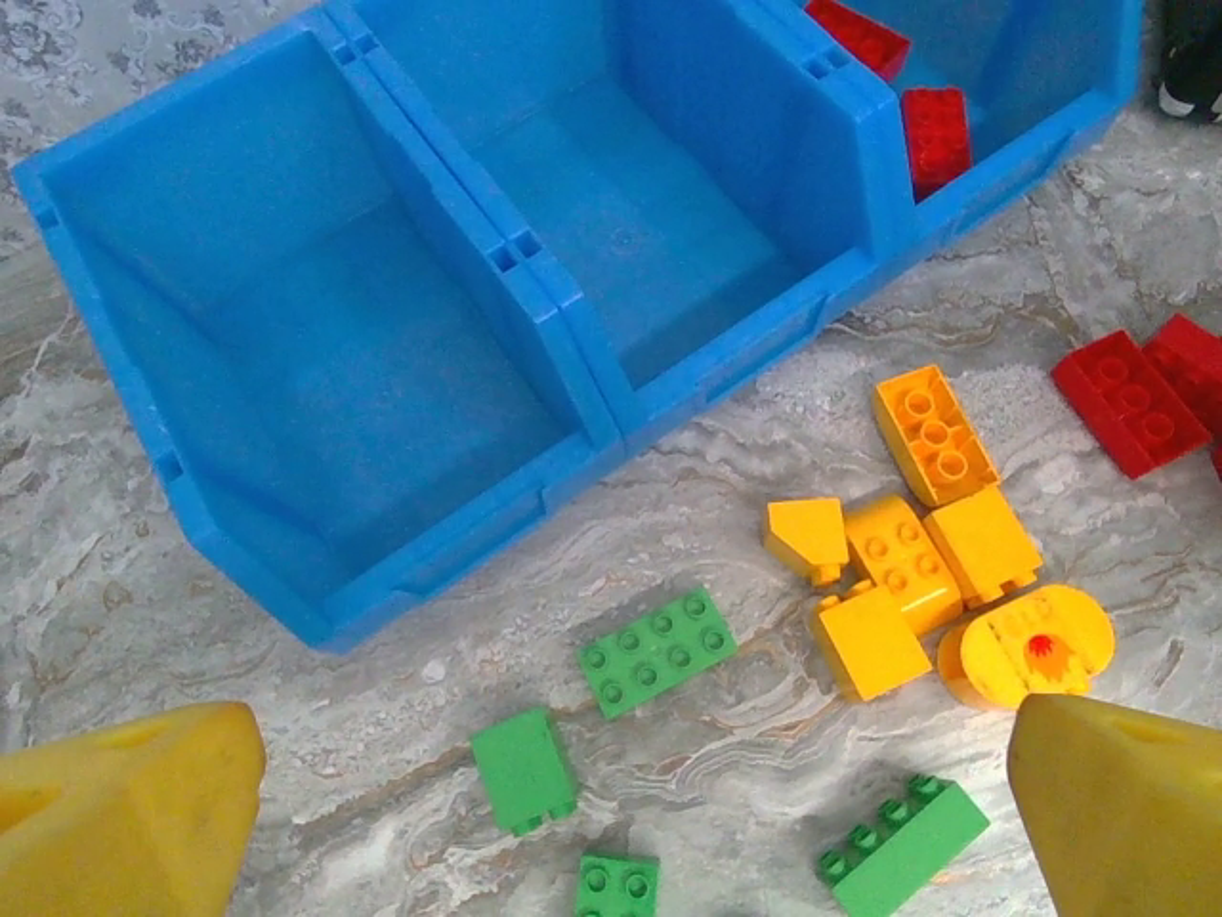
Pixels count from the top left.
To drag the orange bricks at pixel 917,554 toward the centre of the photo, which way should it be pulled, right or left?

Left

Suppose a caption reads 'the green bricks at pixel 653,652 appears on the right side of the orange bricks at pixel 917,554'. Is the caption in error?

Yes

